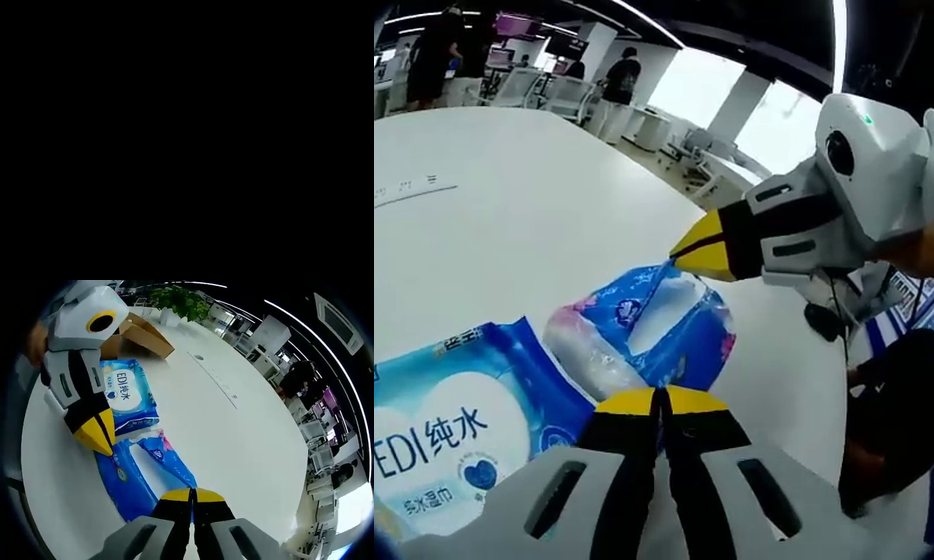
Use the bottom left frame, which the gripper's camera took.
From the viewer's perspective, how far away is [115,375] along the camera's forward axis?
0.600 feet

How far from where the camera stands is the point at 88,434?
0.272 feet

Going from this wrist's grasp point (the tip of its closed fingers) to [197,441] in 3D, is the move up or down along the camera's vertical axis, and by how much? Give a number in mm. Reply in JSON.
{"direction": "up", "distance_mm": 33}

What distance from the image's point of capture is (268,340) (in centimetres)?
333.3

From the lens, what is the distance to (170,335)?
18.21 inches

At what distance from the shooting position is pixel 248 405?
38.6 centimetres

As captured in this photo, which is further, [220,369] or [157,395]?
[220,369]

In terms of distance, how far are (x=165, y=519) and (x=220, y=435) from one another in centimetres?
22.3

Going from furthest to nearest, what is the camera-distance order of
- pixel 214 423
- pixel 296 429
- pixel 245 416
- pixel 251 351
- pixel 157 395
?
pixel 251 351, pixel 296 429, pixel 245 416, pixel 214 423, pixel 157 395

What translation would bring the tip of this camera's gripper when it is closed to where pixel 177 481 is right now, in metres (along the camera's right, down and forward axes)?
(-0.028, 0.002, 0.000)

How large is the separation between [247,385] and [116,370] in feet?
1.61

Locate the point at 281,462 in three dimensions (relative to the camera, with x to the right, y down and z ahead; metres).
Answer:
(0.300, 0.110, 0.324)

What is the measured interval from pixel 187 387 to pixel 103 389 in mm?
218

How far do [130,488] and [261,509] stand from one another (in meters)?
0.27

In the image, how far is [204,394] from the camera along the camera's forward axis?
309mm

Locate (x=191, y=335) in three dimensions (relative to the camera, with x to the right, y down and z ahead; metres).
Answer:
(-0.002, -0.573, 0.583)

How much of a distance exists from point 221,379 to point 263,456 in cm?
28.1

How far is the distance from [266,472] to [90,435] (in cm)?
36.0

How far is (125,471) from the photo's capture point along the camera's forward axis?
0.370 ft

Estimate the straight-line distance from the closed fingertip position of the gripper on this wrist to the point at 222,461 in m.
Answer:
0.11

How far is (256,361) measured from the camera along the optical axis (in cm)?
236.6

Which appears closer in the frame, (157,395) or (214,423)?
(157,395)

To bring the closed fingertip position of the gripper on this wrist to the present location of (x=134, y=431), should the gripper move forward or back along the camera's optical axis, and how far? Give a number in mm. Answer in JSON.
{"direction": "forward", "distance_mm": 37}

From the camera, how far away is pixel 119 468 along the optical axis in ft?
0.37

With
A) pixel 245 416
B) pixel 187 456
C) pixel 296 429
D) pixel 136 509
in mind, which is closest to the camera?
pixel 136 509

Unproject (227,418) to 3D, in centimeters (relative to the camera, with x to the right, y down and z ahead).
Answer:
(8.6, -2.9, 29.9)

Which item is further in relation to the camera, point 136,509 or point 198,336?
point 198,336
